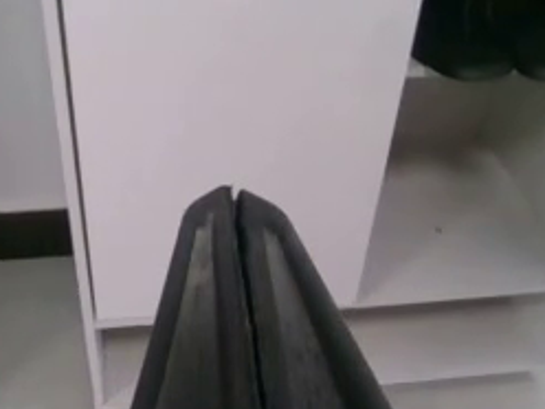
### i need the depth for the spot at (x=262, y=124)
(in centimeters) Return JSON.
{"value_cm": 57.2}

### What distance separates the spot at (x=396, y=238) from the camera (centimeters)? Return JSON.
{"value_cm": 79.2}

### Please identify which of the spot at (x=434, y=253) and the spot at (x=535, y=42) is nearest the camera. Return JSON.
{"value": "spot at (x=535, y=42)"}

### Quick one: depth of the spot at (x=16, y=159) (centimeters)? Return JSON.
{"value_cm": 84.7}

